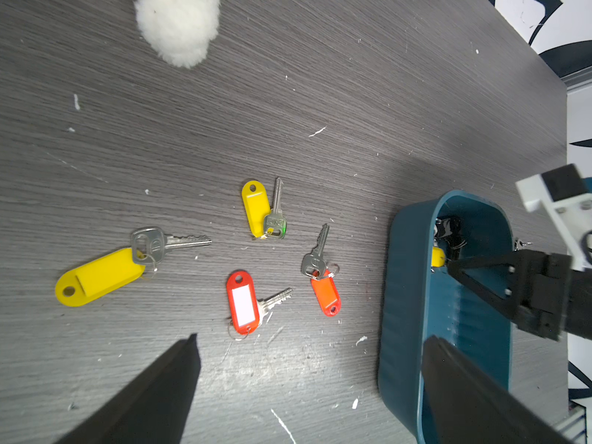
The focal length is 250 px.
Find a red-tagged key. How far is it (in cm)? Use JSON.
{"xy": [325, 289], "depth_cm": 24.9}
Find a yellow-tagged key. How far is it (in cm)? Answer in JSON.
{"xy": [111, 272], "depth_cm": 16.8}
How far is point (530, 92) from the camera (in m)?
0.512
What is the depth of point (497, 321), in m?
0.307
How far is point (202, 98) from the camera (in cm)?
20.5
